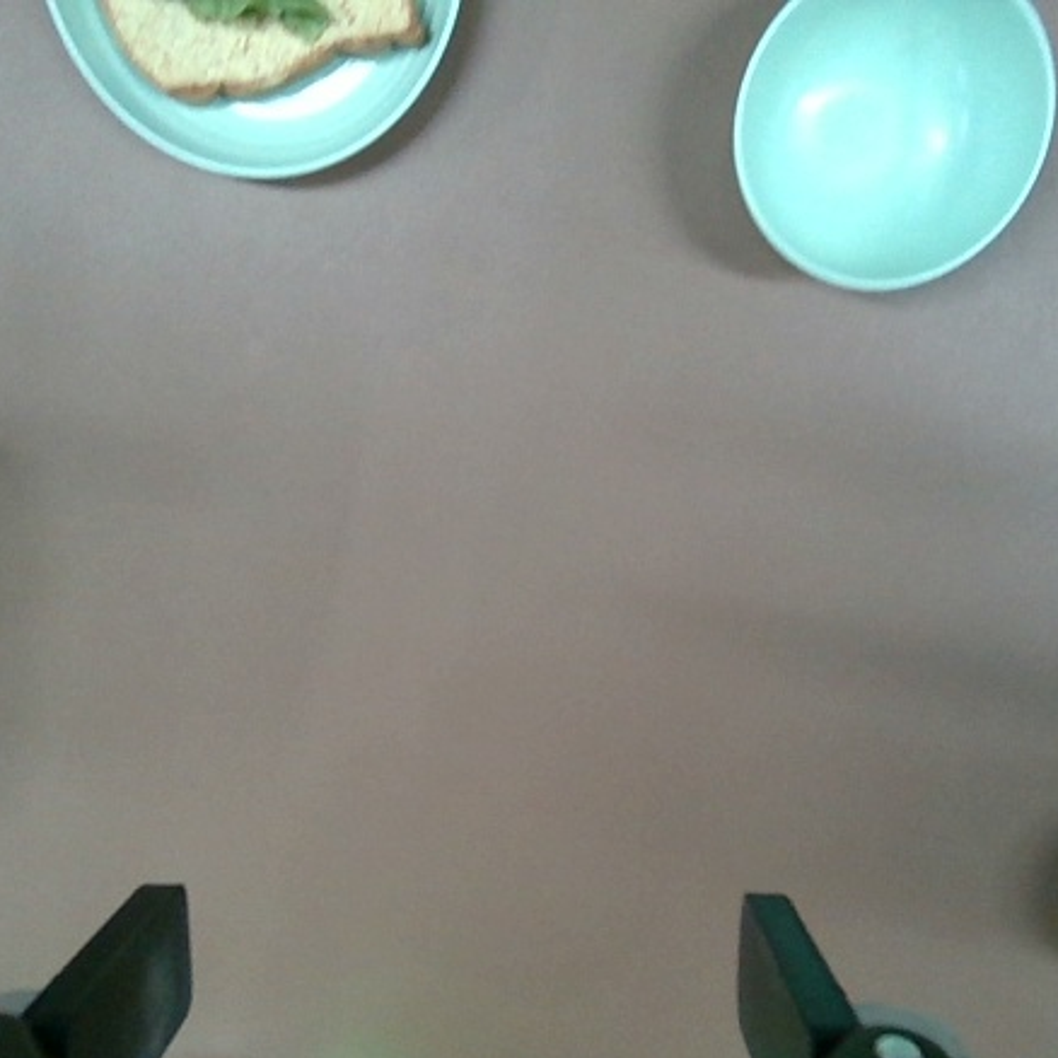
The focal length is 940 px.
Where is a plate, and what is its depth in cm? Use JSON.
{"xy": [293, 131], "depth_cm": 45.8}
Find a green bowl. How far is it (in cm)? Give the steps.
Pixel: (894, 119)
Endpoints: (735, 144), (1047, 144)
Span in pixels = 1047 - 735 = 312 px
Real span ≈ 13.4 cm
Distance = focal length · real span / span in pixels = 940 · 13.4 / 312 = 40.4 cm
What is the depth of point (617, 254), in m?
0.476
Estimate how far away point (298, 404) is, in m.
0.508
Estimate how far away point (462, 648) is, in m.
0.548
